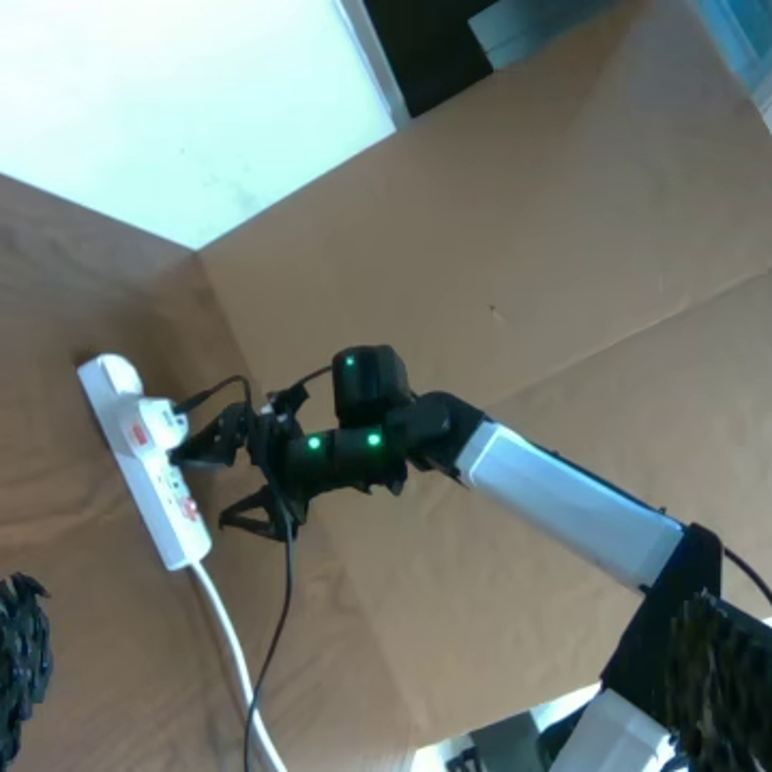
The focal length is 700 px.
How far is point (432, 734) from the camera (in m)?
1.009
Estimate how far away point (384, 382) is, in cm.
63.5
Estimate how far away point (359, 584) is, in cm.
103.5
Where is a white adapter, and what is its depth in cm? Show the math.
Position in the image: (144, 427)
Endpoints: (111, 355), (203, 553)
Size in pixels = sqrt((203 - 111)^2 + (553 - 355)^2) = 218 px
Real size ≈ 20.3 cm
Distance = focal length * real size / size in pixels = 700 * 20.3 / 218 = 65.2 cm
